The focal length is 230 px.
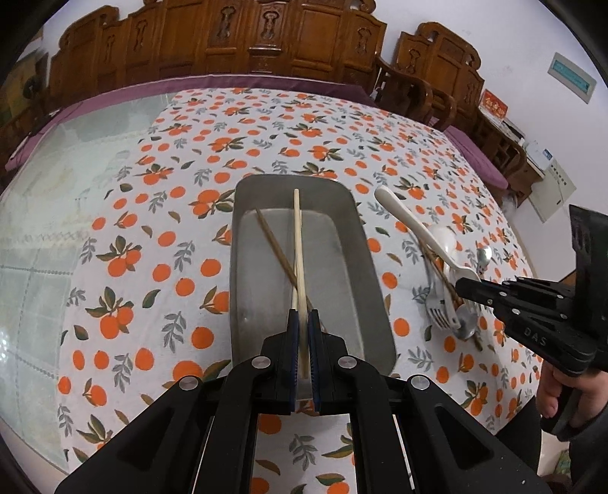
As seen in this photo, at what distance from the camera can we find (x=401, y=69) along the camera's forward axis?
0.912m

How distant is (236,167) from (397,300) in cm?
27.8

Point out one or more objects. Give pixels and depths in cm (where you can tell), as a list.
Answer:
- pale wooden chopstick [298, 243]
- dark brown chopstick [272, 243]: 24.9 cm
- grey rectangular metal tray [342, 228]: 26.4 cm

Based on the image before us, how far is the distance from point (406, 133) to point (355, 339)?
554 millimetres

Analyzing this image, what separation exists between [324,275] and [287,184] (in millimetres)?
106

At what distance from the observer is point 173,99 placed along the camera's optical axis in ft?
1.346

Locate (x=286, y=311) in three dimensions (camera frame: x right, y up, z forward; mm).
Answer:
(-16, -49, 215)

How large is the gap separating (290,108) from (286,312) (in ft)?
1.481

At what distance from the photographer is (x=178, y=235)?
23.4cm

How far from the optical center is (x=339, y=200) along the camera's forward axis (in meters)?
0.259

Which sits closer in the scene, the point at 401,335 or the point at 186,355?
the point at 186,355

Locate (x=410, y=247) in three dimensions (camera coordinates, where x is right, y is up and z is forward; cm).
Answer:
(14.6, 1.5, 29.5)

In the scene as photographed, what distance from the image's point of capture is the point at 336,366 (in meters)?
0.077

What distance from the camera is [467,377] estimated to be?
8.25 inches

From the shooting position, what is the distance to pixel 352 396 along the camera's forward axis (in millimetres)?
66

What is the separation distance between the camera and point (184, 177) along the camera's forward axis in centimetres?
28.0

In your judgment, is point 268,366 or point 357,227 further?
point 357,227

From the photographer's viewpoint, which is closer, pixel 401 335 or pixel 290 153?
pixel 401 335
